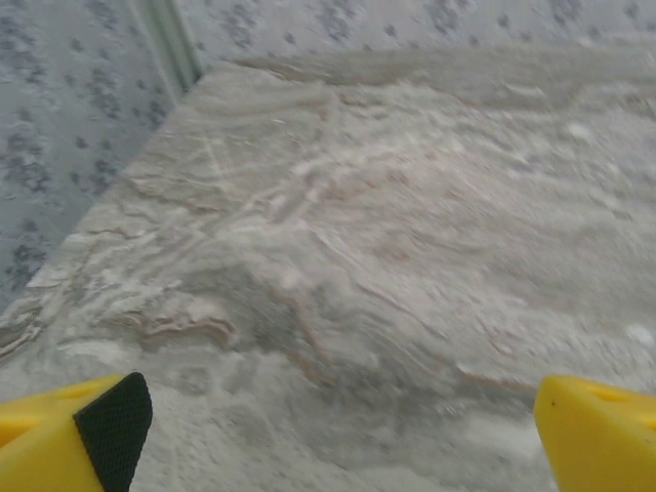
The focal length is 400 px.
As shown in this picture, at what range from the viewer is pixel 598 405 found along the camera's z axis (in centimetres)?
7.2

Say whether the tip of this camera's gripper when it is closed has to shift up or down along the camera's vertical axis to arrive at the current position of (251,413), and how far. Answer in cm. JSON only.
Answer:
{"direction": "down", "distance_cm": 4.3}

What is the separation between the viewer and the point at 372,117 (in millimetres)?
348

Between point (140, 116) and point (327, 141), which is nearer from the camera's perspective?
point (327, 141)

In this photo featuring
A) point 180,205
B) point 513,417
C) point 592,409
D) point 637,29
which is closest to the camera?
point 592,409

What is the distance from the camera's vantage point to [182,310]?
9.22 inches

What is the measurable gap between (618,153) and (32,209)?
444 millimetres

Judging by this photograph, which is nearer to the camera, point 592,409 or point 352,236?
point 592,409

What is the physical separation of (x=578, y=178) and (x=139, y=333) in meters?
0.288

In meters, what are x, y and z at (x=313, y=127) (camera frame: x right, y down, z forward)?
(-0.017, -0.104, 0.351)

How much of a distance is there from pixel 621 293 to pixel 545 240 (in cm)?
4.6

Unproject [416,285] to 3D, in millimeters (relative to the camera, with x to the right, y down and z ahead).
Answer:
(46, 21, 222)

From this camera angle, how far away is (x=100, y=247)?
0.283 meters

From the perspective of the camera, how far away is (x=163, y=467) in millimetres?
175

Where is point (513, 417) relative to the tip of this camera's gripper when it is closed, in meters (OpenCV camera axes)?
(0.075, 0.037, 0.076)

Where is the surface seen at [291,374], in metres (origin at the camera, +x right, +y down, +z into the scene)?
(-0.020, 0.063, 0.197)

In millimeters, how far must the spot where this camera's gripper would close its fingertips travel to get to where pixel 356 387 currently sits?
100

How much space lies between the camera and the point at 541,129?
302mm

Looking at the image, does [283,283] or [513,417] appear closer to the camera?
[513,417]

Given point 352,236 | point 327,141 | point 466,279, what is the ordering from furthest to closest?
point 327,141, point 352,236, point 466,279

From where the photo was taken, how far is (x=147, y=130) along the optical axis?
45.6 cm

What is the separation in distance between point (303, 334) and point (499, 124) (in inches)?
9.00

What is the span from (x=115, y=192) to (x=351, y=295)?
226 mm

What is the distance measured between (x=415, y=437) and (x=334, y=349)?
56 mm

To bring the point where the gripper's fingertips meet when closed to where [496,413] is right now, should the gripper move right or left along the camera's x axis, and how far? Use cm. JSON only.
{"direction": "right", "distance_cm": 6.9}

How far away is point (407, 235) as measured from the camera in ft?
0.816

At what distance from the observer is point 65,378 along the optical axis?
213 millimetres
